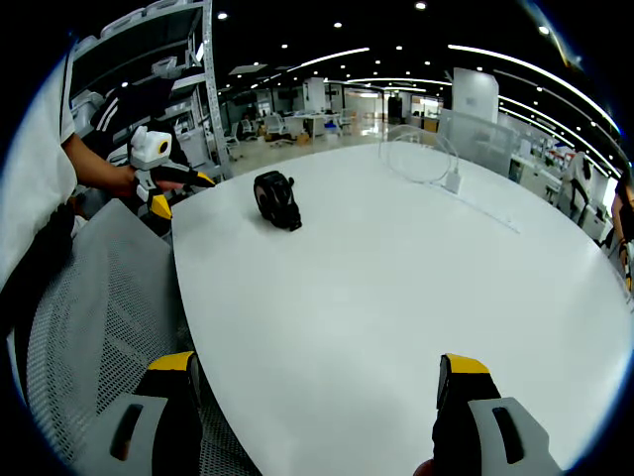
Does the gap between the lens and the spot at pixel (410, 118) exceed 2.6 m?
yes
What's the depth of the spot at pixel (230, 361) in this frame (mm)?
173 mm or so.
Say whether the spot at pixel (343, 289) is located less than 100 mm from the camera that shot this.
no
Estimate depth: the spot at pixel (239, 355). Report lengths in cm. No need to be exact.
18 cm, roughly.
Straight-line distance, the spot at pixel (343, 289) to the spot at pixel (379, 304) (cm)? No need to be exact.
Straight line: 5 cm.
